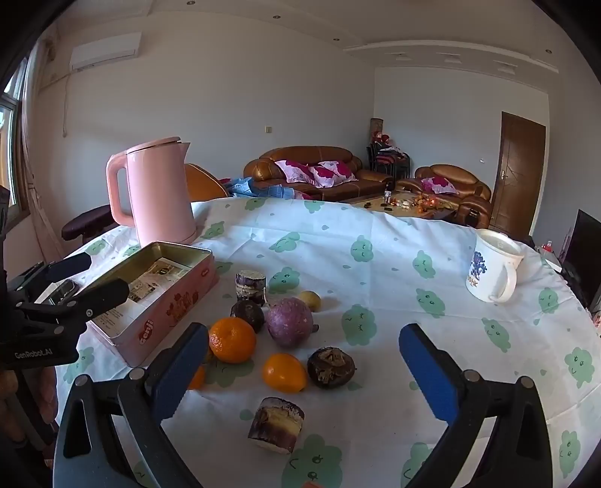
If a cover slid in from the right edge of the image, would the orange near x=232, y=339 be hidden after or before the mug?
after
A hand sweeping in sideways from the right side of the frame would come level with which one first, the purple round fruit near x=289, y=319 or the mug?
the mug
